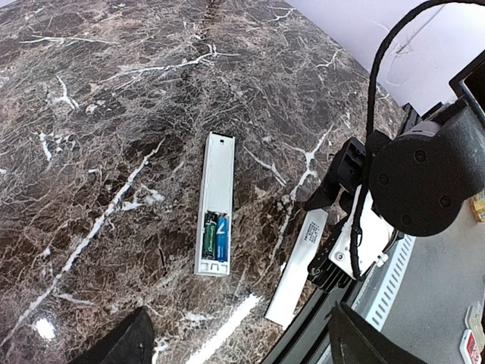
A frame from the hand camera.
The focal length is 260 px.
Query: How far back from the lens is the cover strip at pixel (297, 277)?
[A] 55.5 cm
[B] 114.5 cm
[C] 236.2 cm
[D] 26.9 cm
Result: D
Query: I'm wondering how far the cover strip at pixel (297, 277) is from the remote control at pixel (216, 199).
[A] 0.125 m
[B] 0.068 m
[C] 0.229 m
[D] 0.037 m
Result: A
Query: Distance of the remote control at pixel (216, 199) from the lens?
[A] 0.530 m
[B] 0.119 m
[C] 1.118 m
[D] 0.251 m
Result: D
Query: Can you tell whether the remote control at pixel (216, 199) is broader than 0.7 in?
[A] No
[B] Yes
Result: B
